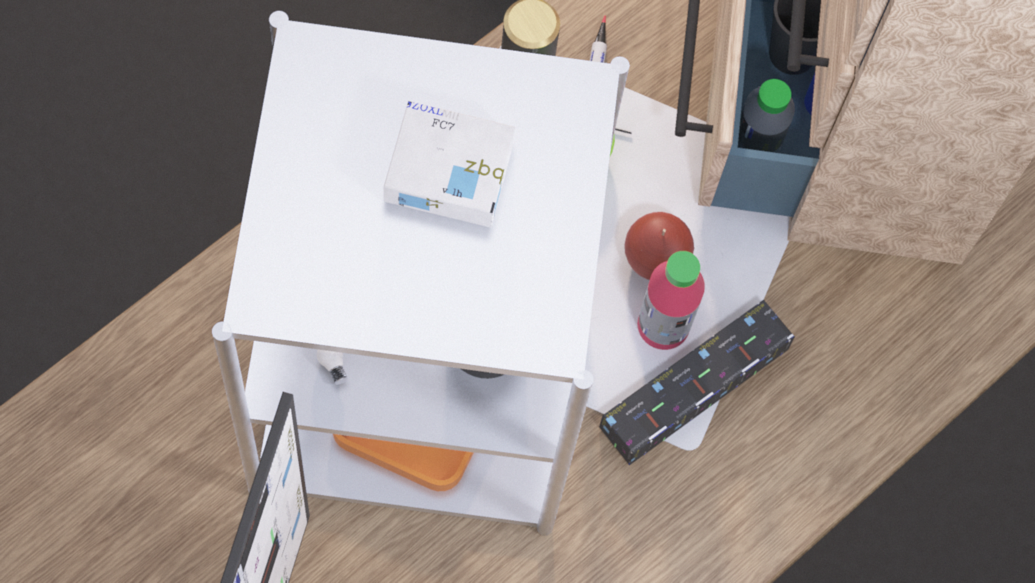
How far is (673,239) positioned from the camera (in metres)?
2.03

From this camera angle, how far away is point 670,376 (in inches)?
78.85

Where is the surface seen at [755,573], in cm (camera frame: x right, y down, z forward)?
(21.8, 25.8, 198.1)

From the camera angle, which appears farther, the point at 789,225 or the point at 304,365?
the point at 789,225

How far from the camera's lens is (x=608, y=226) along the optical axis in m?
2.09

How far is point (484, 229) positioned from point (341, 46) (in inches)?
7.39

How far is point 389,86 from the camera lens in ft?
5.45

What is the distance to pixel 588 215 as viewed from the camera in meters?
1.63

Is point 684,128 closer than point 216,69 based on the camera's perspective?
Yes

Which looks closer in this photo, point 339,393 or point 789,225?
point 339,393

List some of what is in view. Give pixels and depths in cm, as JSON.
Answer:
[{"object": "bottle", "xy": [766, 117], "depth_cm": 203.9}, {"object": "box", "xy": [696, 382], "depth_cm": 200.2}]

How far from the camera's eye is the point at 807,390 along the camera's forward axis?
204.7cm

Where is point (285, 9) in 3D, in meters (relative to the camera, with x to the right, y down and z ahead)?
(-0.346, -0.419, 3.223)

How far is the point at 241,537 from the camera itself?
1.53 metres

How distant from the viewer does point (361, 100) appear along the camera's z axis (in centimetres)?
165.4

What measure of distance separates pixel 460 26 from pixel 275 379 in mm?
1519

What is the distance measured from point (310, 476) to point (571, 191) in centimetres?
47.8
